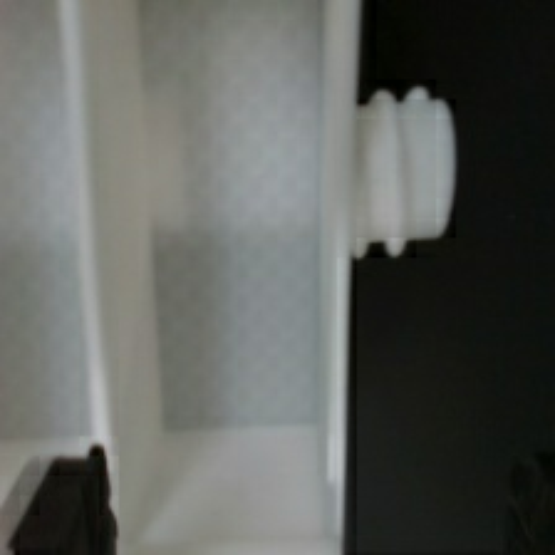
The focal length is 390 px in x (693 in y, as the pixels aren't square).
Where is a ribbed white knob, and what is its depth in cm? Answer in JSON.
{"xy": [410, 172], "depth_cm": 9.5}
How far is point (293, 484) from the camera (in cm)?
13.2
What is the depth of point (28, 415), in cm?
14.8
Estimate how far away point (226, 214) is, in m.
0.135
